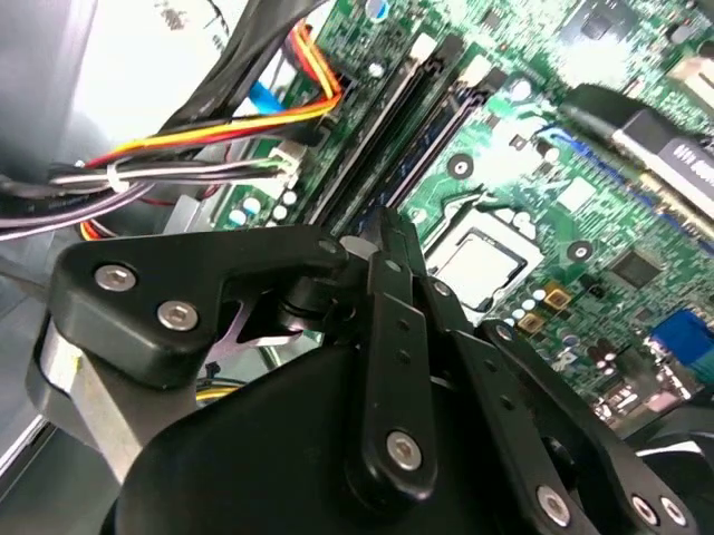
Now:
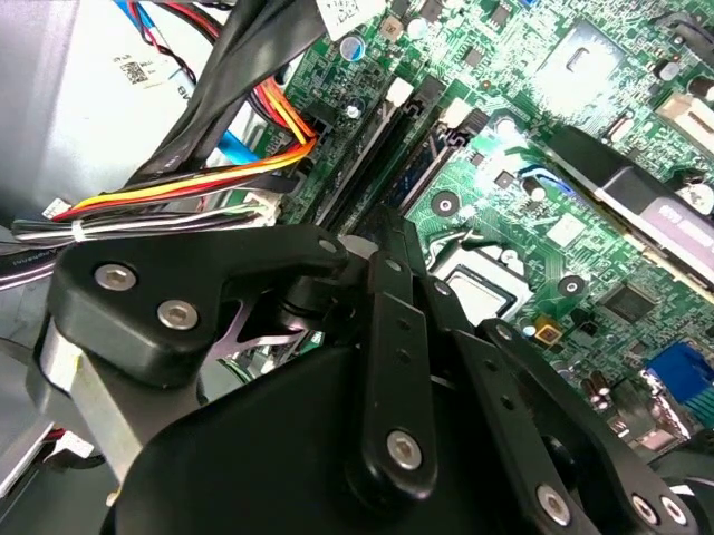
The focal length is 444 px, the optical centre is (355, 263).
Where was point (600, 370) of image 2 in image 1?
[606, 337]
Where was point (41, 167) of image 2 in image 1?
[65, 129]
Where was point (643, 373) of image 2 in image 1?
[647, 341]
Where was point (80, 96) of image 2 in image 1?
[106, 57]
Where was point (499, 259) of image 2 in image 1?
[511, 222]
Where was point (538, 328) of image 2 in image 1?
[548, 292]
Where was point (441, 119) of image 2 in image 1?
[460, 78]
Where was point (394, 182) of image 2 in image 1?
[413, 142]
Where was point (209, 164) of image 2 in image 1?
[239, 113]
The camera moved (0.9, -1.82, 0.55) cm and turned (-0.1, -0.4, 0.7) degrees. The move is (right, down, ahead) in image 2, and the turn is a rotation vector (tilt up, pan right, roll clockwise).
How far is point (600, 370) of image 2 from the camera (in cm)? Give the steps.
Same point in image 1: (606, 337)
Lens distortion: small
With the camera's turn undone = (606, 337) rotated by (0.1, 0.4, -0.7) degrees = (611, 333)
Shift in y = 333 - 370 = -37 px
Pixels from centre = 333 - 263 = 70 px
Depth = (focal length * move down - pixels from centre * move ahead) / shift = (444 * (-1.82) - 70 * 0.55) / (-37) = (-808.08 - 38.5) / (-37) = -846.58 / (-37) = 22.9 cm
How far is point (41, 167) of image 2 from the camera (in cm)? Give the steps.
Same point in image 1: (65, 129)
Lens distortion: small
With the camera's turn undone = (65, 129) rotated by (0.1, 0.4, -0.7) degrees = (68, 132)
Shift in y = 132 - 167 = -35 px
Pixels from centre = 132 - 263 = -131 px
Depth = (focal length * move down - pixels from centre * move ahead) / shift = (444 * (-1.82) - (-131) * 0.55) / (-35) = (-808.08 - (-72.05)) / (-35) = -736.03 / (-35) = 21.0 cm
